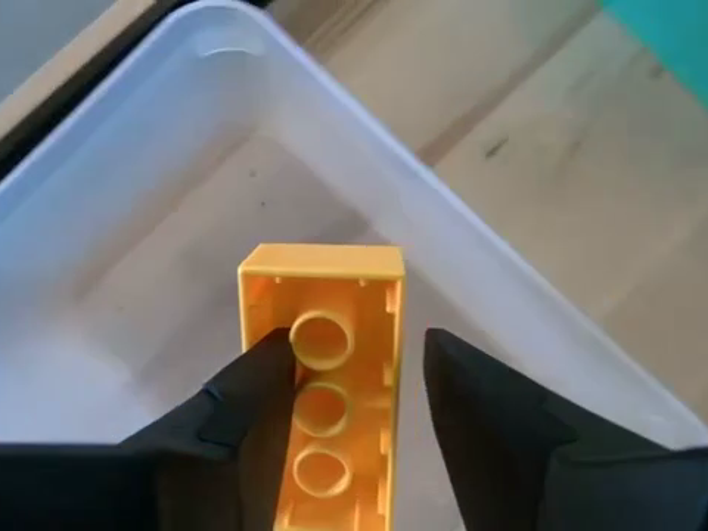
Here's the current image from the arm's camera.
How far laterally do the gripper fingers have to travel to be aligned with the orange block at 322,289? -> 1.0 centimeters to the left
